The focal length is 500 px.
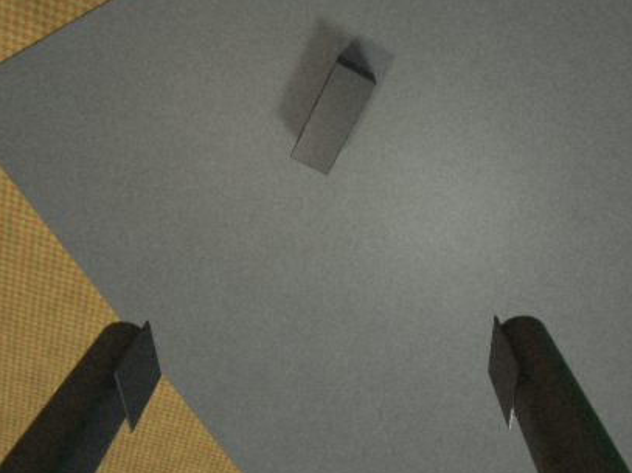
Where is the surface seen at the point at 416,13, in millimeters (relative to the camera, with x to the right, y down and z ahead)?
(82, -181, 396)

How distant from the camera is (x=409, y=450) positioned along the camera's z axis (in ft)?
1.98

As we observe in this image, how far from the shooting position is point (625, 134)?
16.62 inches

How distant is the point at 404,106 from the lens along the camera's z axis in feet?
1.41

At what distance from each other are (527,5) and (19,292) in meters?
1.55

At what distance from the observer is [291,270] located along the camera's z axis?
0.51 metres

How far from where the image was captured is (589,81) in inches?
16.00

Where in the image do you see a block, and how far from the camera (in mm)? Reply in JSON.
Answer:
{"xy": [334, 115], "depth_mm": 385}

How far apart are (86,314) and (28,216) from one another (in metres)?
0.32

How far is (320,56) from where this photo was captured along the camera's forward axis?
1.369 feet

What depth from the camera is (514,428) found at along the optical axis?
57.6 centimetres

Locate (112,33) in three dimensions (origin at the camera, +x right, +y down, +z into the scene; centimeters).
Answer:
(-16.8, -16.9, 42.4)

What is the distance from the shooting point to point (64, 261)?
1443 millimetres

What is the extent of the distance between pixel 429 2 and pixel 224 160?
0.22 m

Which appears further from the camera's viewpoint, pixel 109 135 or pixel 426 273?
pixel 426 273

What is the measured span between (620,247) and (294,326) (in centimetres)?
33.9
